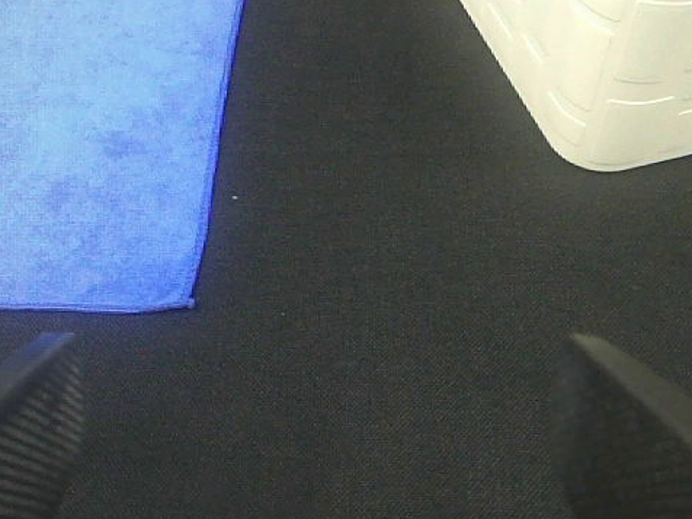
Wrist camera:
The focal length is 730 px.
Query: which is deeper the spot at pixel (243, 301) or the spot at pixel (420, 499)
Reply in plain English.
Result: Of the spot at pixel (243, 301) and the spot at pixel (420, 499), the more distant from the viewpoint is the spot at pixel (243, 301).
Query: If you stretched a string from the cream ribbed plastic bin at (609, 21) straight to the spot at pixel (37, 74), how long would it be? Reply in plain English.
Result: The real-world distance between the cream ribbed plastic bin at (609, 21) and the spot at pixel (37, 74) is approximately 37 cm.
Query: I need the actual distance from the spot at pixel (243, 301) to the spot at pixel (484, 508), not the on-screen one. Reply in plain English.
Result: The distance of the spot at pixel (243, 301) from the spot at pixel (484, 508) is about 16 cm.
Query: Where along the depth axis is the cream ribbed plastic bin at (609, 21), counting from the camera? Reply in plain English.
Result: As far as I can tell, the cream ribbed plastic bin at (609, 21) is 33 cm from the camera.
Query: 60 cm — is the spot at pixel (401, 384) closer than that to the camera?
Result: Yes
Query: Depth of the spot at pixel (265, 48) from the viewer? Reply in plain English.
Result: The camera is separated from the spot at pixel (265, 48) by 50 cm.
